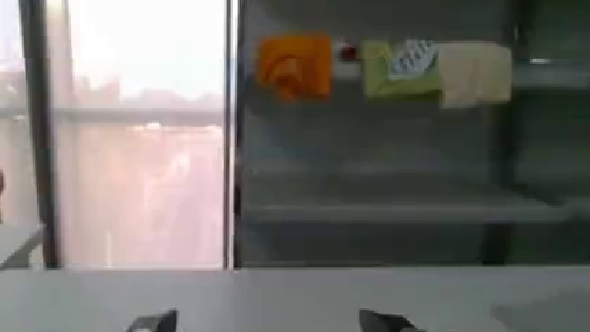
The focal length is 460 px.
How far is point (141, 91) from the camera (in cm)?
165.7
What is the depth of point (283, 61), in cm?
107.4
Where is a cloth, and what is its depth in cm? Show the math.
Position in the image: (294, 60)
Endpoints: (256, 66), (331, 66)
Size in pixels = 331 - 256 = 75 px
Physical size ≈ 17.8 cm
Depth = focal length * physical size / size in pixels = 460 * 17.8 / 75 = 109.2 cm
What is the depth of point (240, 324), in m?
0.493
